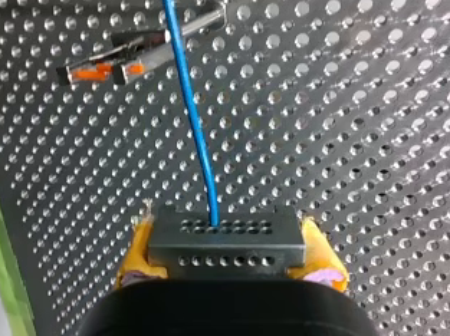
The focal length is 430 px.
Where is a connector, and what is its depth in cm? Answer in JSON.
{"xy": [226, 237], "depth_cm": 11.4}
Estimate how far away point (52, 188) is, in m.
0.429
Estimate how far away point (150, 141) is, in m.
0.371
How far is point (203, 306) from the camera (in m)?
0.078
